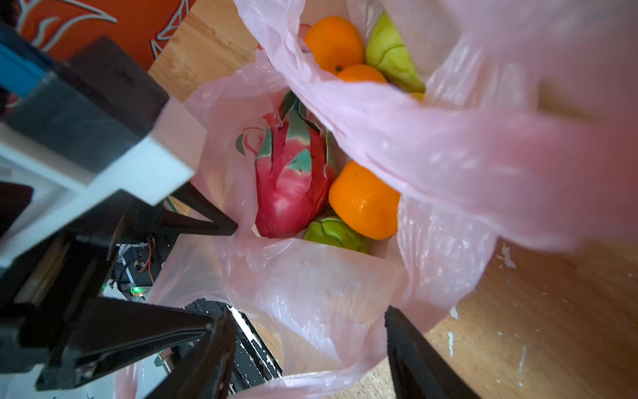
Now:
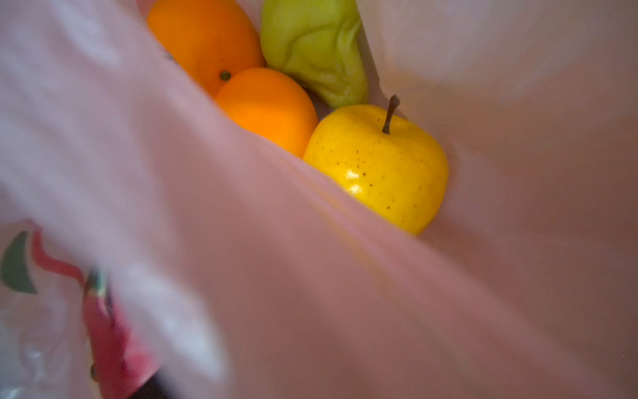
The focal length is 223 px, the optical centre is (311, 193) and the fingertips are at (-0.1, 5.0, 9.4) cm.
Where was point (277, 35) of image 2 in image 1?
[377, 47]
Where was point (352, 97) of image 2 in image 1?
[417, 88]
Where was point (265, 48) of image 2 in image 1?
[367, 53]
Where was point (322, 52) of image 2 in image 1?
[402, 59]
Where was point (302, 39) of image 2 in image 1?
[391, 50]
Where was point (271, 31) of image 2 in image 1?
[374, 45]
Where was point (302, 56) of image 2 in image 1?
[390, 60]
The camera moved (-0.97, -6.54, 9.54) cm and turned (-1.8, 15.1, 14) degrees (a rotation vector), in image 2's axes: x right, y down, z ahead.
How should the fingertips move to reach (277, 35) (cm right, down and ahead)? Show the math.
In image 1: (377, 47)
Lens distortion: small
With the camera's turn undone = (377, 47) rotated by (1.8, -15.1, -14) degrees = (280, 35)
Disparity in x = 280 - 277 = 3 px, too small to triangulate
Depth: about 12.7 cm
Right of the camera: about -1.9 cm
Down from the camera: about -8.4 cm
From the fingertips = (right, down, depth) - fingertips = (-1.9, -8.4, 12.7) - (-0.1, 5.0, 9.4) = (-1.8, -13.4, 3.3) cm
Between the fingers? no
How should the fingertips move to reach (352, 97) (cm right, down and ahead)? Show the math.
In image 1: (417, 88)
Lens distortion: small, but non-square pixels can throw off triangulation
Depth: about 13.7 cm
Right of the camera: about 2.5 cm
Down from the camera: about -5.5 cm
From the fingertips = (right, down, depth) - fingertips = (2.5, -5.5, 13.7) - (-0.1, 5.0, 9.4) = (2.6, -10.5, 4.3) cm
Between the fingers? no
